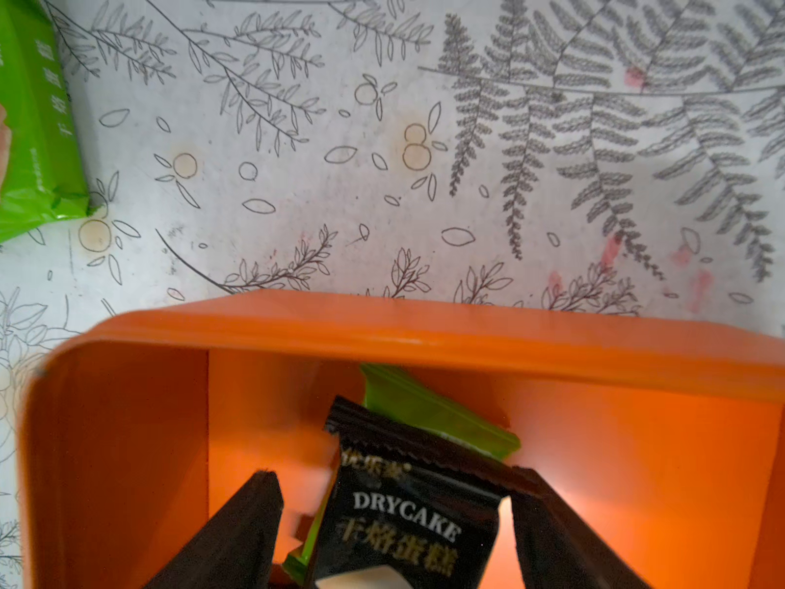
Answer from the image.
the green packet at pixel (x=11, y=154) lateral offset from the jaws:
left: 11.9 centimeters
forward reach from fingertips to the green packet at pixel (x=11, y=154):
5.0 centimeters
fingers-to-green packet at pixel (x=11, y=154) vertical offset, tool frame:
up: 7.8 centimeters
